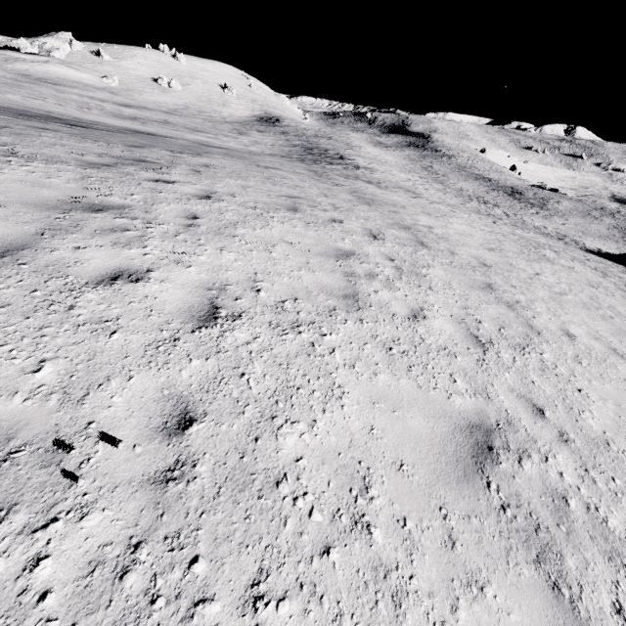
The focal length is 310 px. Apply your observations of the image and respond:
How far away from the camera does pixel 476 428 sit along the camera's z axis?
3.33 m

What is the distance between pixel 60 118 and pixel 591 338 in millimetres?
24673

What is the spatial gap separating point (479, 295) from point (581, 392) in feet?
9.45

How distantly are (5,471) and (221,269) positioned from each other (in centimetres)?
298

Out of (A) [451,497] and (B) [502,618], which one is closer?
(B) [502,618]

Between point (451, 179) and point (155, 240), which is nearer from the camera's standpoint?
point (155, 240)

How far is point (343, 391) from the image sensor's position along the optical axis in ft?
10.3

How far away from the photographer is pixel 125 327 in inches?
116

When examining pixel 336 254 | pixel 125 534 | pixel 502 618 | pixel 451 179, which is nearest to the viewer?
pixel 125 534

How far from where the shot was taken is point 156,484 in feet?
6.46

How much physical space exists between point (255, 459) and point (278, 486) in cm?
25

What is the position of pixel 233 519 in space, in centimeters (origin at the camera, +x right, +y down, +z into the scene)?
(-49, 128, 194)

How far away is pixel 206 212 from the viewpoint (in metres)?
5.82

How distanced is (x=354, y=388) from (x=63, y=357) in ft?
8.39

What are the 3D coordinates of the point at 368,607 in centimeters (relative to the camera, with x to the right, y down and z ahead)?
(32, 169, 179)

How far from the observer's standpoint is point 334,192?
1303cm

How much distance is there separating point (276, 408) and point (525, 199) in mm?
73107

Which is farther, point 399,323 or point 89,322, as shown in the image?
point 399,323

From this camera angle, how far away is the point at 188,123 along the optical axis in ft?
164

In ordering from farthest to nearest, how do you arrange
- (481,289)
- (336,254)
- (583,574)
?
1. (481,289)
2. (336,254)
3. (583,574)

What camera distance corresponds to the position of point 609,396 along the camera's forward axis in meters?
4.90

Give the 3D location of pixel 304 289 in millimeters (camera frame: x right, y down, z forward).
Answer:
(-122, -352, 4594)

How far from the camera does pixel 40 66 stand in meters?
72.6
